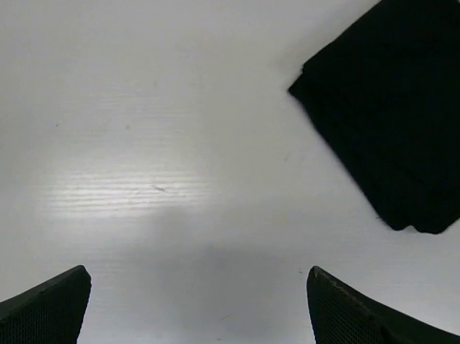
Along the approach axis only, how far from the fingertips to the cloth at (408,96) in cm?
22.6 cm
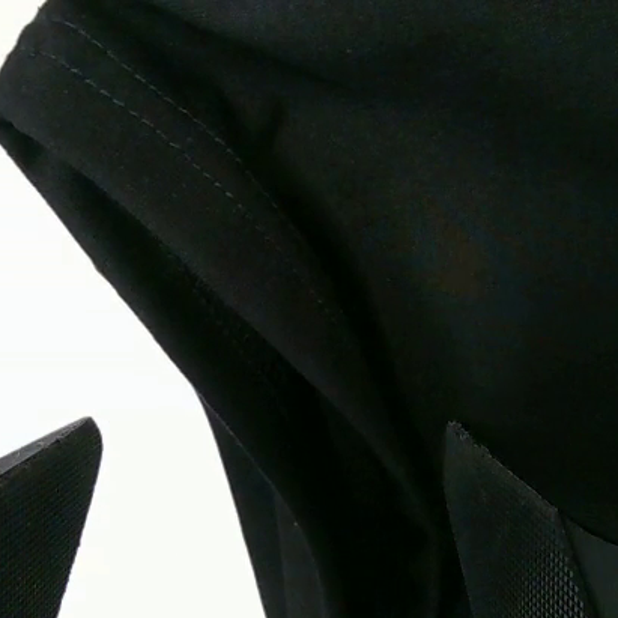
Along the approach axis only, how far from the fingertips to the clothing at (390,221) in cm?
3.2 cm
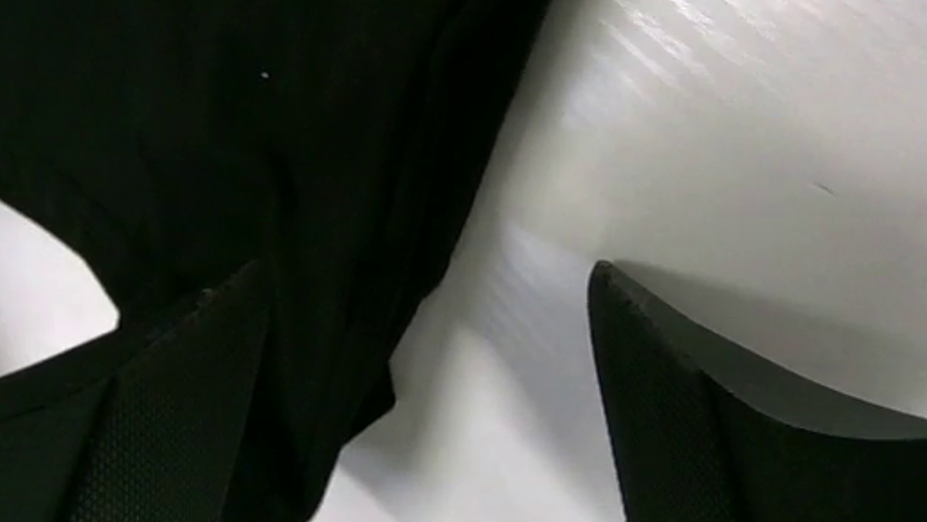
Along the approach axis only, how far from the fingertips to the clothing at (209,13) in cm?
7.5 cm
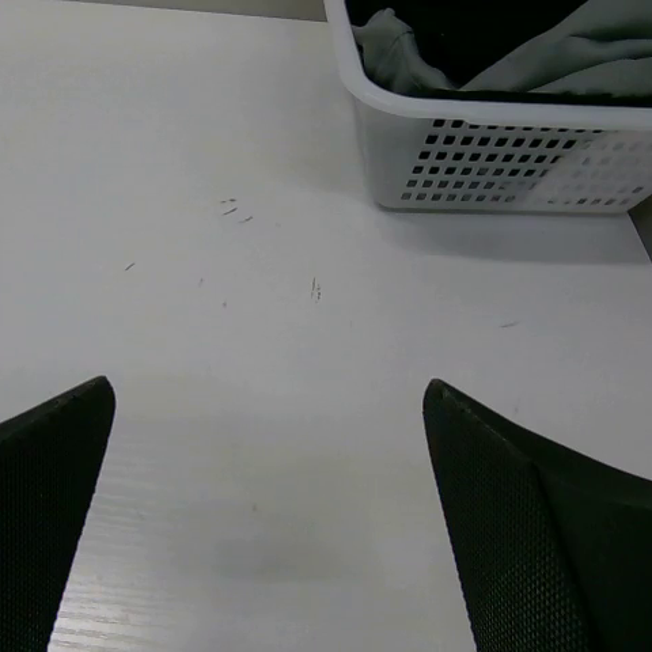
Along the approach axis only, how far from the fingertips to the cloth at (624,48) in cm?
22.3 cm
